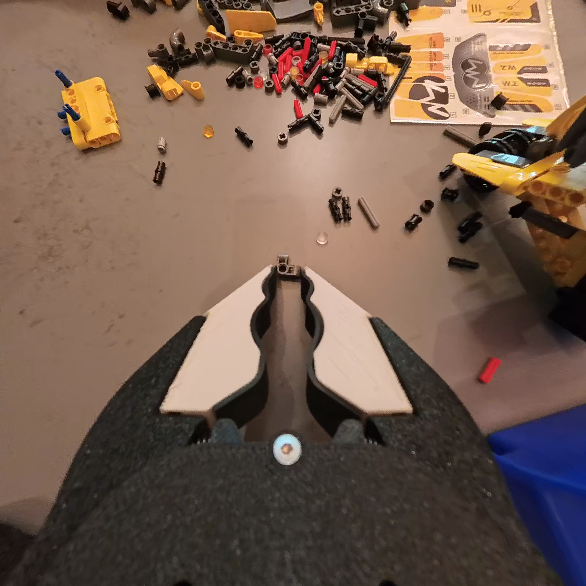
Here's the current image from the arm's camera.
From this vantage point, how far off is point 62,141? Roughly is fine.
about 7 in
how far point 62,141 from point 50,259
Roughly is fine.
about 4 in
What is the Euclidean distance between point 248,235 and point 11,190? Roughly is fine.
about 7 in
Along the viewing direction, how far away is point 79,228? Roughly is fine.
about 7 in
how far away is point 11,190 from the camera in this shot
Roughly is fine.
about 7 in
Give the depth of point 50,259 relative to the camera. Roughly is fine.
about 7 in
